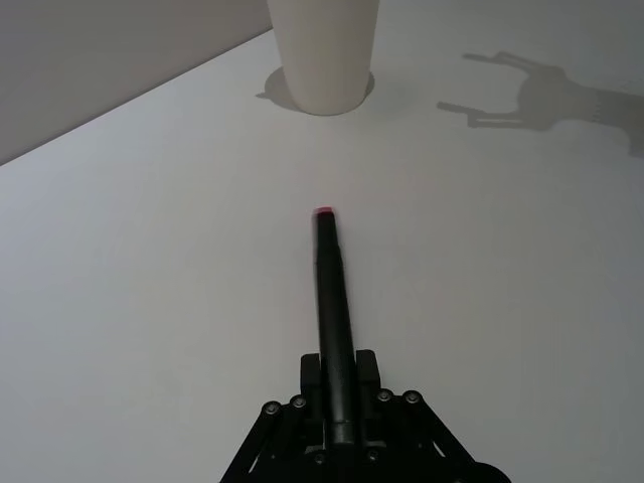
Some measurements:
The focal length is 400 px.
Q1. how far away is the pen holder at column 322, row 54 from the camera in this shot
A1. 10.6 in

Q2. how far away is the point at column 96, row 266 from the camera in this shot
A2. 9.2 in

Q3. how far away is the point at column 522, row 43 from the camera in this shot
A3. 14.7 in

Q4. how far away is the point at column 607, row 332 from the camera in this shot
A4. 7.5 in

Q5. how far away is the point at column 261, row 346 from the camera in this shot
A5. 7.8 in

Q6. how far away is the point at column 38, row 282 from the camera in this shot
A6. 8.9 in

